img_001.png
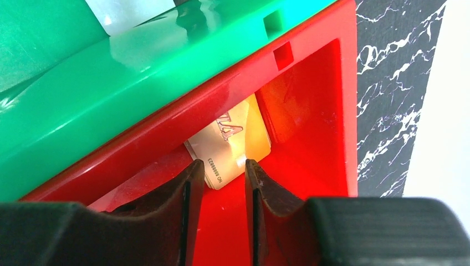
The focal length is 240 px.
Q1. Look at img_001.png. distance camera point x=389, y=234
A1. 3.0 centimeters.

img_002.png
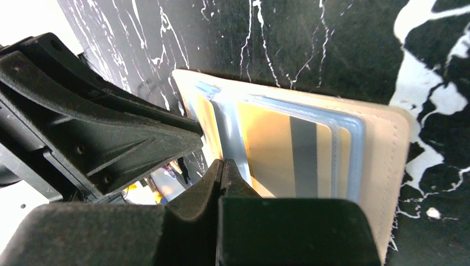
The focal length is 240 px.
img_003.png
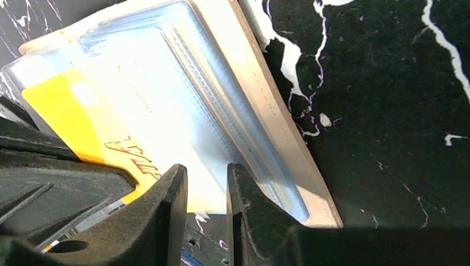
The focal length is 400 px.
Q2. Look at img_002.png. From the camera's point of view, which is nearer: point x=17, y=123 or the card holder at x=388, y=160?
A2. The card holder at x=388, y=160.

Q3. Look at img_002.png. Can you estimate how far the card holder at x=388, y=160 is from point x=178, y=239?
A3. 7.8 centimeters.

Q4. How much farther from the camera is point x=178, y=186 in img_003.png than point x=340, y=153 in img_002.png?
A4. 3.1 centimeters.

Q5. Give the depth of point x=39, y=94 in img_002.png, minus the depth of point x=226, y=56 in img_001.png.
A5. 5.8 centimeters.

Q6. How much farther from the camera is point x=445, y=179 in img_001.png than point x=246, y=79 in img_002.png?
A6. 27.1 centimeters.

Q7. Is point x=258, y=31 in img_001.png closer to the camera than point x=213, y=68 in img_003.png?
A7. Yep.

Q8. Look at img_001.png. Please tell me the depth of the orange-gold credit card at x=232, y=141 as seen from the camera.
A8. 16.6 centimeters.

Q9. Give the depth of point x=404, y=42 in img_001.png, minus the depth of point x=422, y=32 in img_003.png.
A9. 16.5 centimeters.

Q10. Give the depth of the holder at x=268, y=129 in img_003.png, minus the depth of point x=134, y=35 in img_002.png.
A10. -8.4 centimeters.

